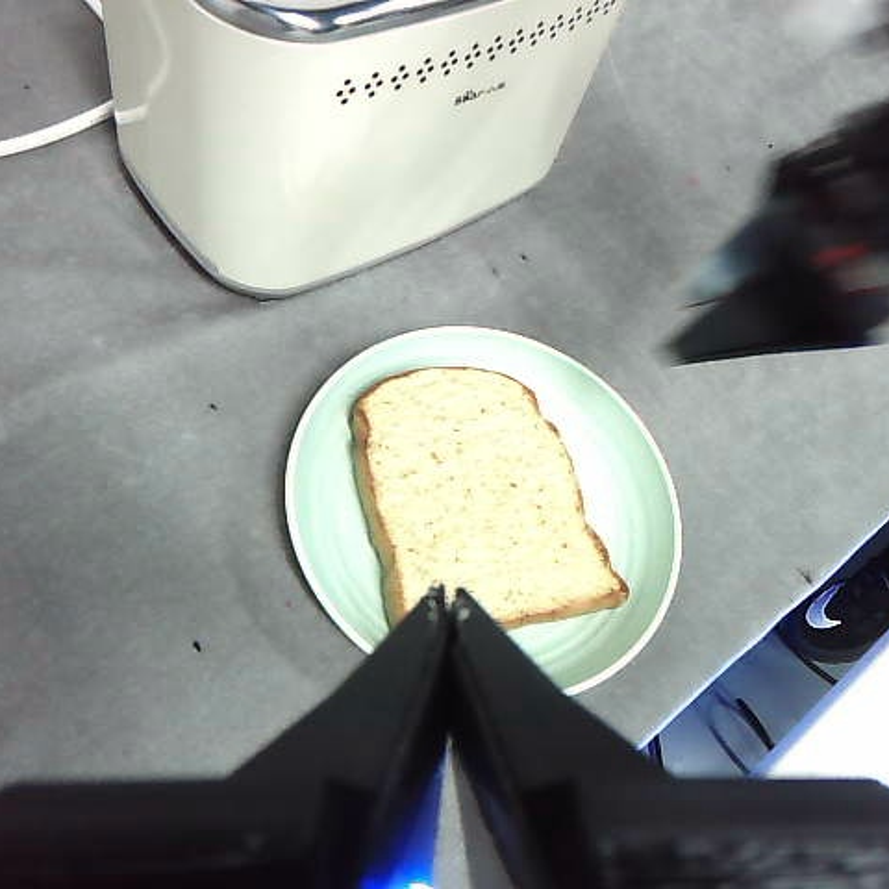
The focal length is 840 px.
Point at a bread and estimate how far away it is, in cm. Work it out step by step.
Position in the image: (463, 471)
Edge pixels: (456, 369), (512, 626)
Size in the image = sqrt((512 - 456)^2 + (626 - 369)^2) = 263 px
Actual size ≈ 14.1 cm
Distance from the camera = focal length * actual size / size in the image = 840 * 14.1 / 263 = 45.0 cm
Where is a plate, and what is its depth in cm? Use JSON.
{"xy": [625, 480], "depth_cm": 45.0}
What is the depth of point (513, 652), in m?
0.105
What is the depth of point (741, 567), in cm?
45.5
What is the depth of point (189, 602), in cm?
38.1
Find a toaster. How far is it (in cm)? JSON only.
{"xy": [308, 139], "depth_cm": 35.9}
